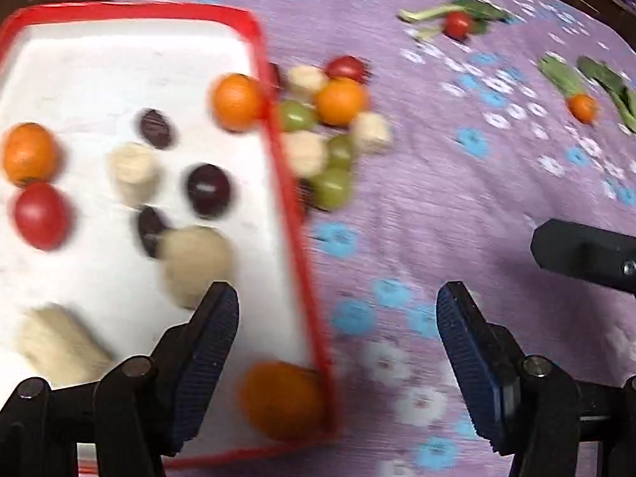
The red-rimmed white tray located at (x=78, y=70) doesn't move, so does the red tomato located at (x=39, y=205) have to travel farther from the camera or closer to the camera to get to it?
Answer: Farther.
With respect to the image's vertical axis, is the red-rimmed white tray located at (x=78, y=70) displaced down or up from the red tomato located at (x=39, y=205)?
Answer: Up.
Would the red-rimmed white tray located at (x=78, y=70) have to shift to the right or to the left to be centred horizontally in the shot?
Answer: Right.
